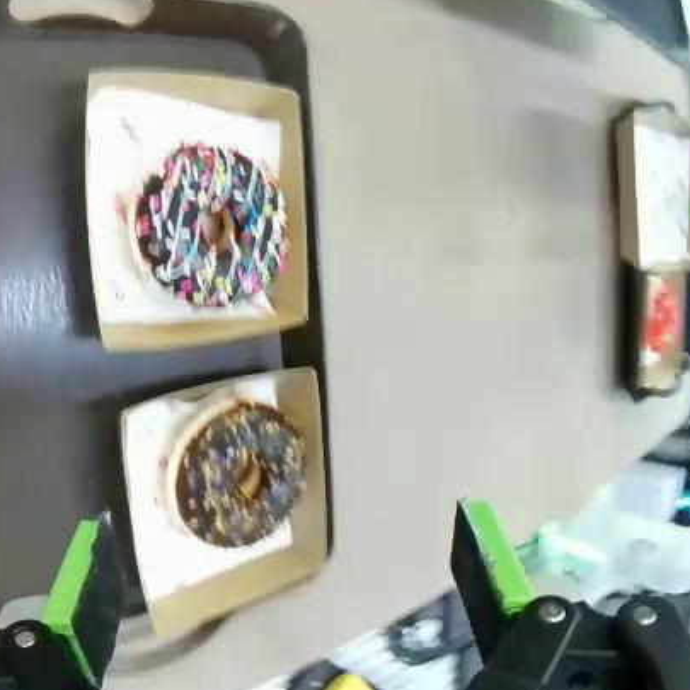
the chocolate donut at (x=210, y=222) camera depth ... 13 inches
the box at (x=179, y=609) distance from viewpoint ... 13 inches
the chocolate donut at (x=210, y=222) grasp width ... 4 inches
